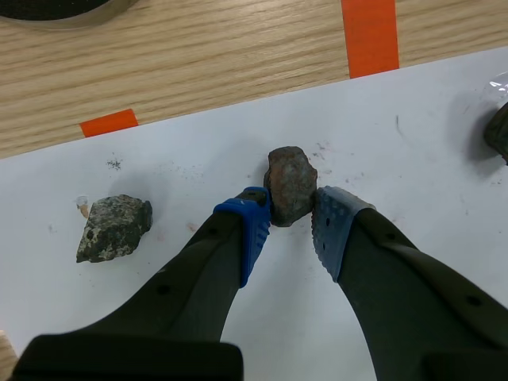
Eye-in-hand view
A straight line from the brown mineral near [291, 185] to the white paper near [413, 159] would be 5.3 centimetres long.
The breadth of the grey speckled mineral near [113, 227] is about 1.9 centimetres.
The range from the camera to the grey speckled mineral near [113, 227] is 10.2 centimetres.
